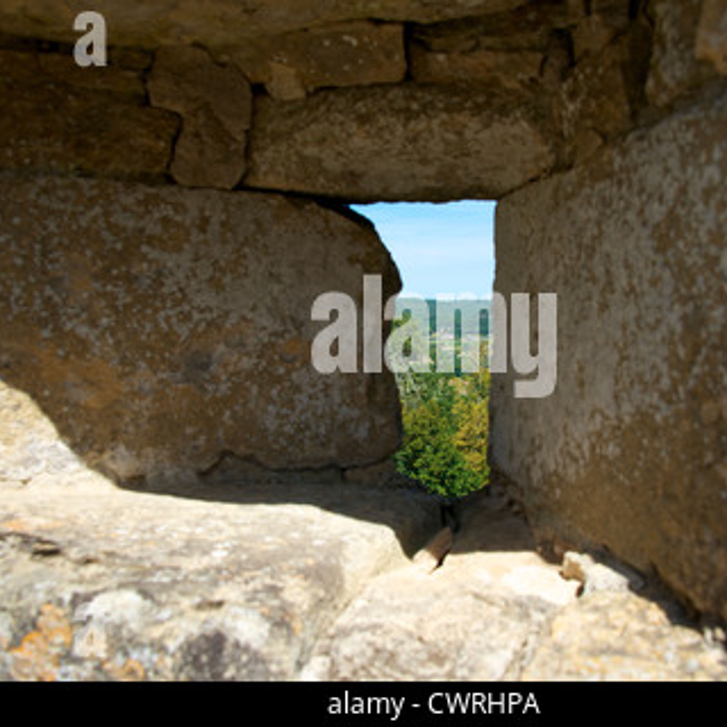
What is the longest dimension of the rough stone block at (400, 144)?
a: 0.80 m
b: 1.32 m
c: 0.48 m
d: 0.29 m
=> c
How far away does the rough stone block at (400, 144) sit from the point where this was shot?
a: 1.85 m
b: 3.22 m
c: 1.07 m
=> a
